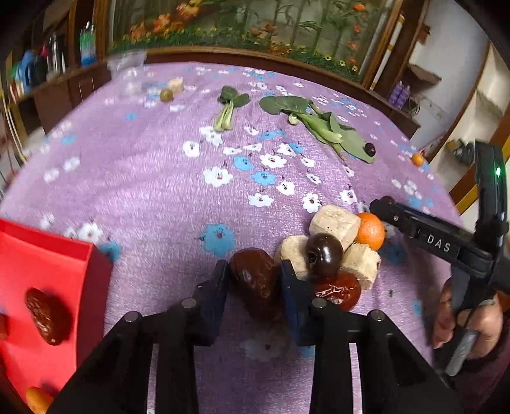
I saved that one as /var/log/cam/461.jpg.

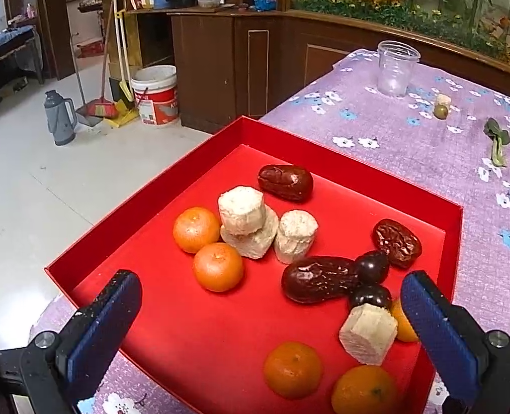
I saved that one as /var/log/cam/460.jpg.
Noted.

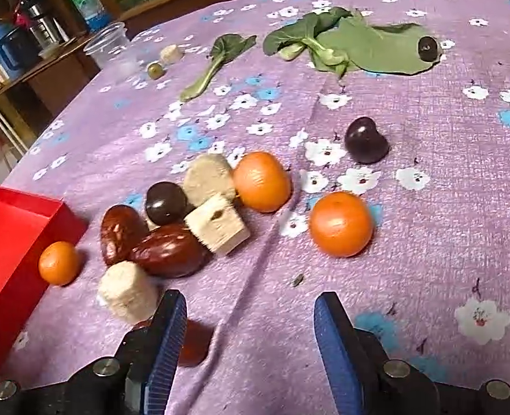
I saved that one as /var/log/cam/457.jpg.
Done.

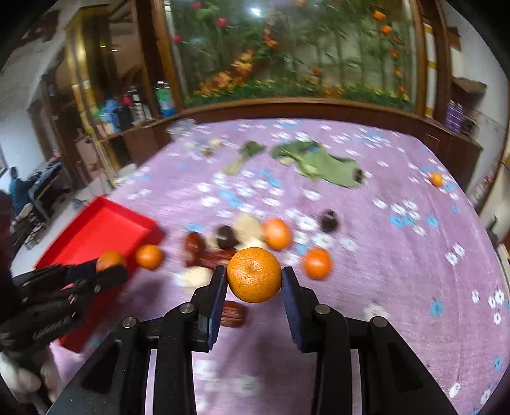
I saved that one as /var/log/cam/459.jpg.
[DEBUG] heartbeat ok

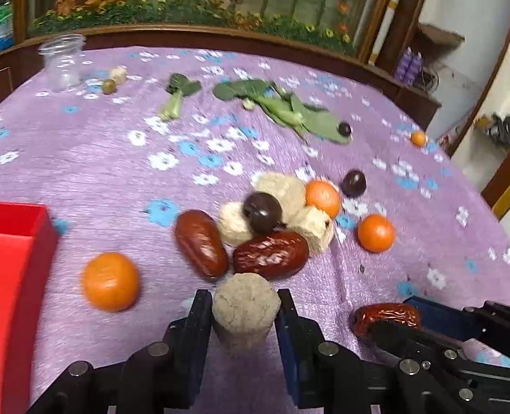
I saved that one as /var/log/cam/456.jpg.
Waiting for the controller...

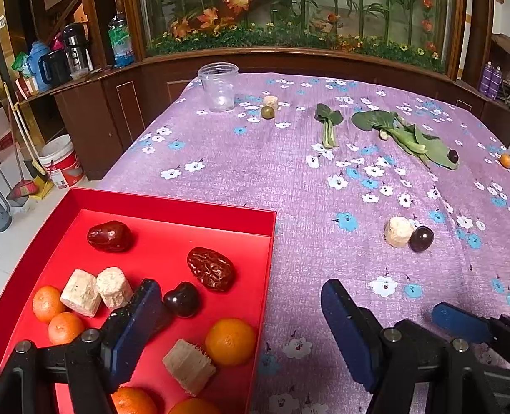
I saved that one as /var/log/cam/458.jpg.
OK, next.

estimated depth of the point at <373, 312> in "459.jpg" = 15.4 cm.
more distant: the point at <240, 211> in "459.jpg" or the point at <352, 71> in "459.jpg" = The point at <352, 71> in "459.jpg".
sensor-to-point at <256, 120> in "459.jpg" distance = 63.4 cm.
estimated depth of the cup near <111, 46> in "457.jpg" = 47.6 cm.
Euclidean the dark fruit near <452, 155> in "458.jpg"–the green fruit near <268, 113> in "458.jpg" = 34.6 cm.
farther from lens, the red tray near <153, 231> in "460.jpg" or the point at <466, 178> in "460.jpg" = The point at <466, 178> in "460.jpg".
